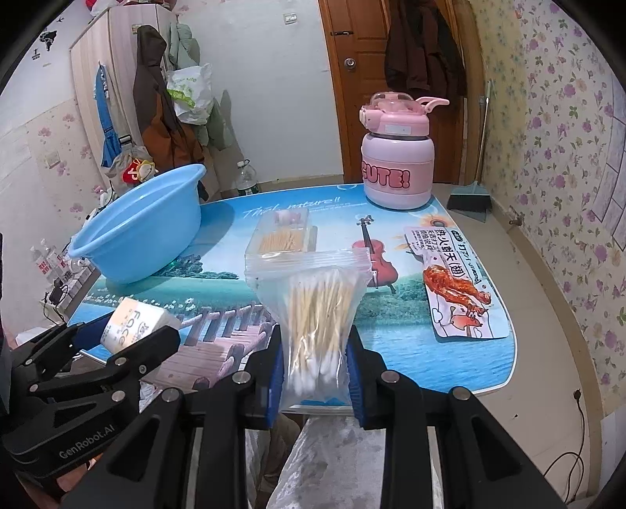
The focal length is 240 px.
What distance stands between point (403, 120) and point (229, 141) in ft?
4.909

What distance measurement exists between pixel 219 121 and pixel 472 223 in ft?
5.463

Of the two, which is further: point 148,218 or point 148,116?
point 148,116

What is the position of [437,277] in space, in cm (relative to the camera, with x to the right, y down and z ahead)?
(11.3, 0.8, 19.8)

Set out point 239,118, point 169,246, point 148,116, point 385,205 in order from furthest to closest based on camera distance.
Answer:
point 239,118 → point 148,116 → point 385,205 → point 169,246

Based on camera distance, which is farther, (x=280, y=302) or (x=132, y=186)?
(x=132, y=186)

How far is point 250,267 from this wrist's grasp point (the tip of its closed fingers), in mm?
73

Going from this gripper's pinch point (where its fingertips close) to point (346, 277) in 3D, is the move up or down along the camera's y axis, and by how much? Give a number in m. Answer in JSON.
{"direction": "up", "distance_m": 0.031}

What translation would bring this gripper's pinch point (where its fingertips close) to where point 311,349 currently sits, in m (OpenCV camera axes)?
(-0.002, 0.003, -0.016)

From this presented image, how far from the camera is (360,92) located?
1.223 metres

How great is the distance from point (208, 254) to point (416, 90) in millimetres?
1520

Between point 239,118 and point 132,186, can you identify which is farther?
point 239,118

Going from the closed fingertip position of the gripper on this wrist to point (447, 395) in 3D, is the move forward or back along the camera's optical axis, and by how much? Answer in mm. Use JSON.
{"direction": "back", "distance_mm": 63}

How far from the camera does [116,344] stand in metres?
0.116

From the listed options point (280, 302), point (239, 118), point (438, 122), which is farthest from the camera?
point (239, 118)

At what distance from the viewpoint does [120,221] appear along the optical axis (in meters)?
0.340

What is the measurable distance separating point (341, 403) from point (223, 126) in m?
1.622

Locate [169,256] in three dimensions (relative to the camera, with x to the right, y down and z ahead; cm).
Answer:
(-19.4, -1.6, 28.2)

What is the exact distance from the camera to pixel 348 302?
0.131 meters

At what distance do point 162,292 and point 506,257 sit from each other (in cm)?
135.1

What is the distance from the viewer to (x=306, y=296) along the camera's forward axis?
134mm

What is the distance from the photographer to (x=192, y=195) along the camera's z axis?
11.41 inches

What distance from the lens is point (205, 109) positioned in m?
1.001

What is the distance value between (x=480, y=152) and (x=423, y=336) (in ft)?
5.230

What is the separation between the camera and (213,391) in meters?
0.067

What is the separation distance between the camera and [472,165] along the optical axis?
4.151 ft

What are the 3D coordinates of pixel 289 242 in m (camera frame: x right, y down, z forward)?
(-0.027, -0.030, 0.271)
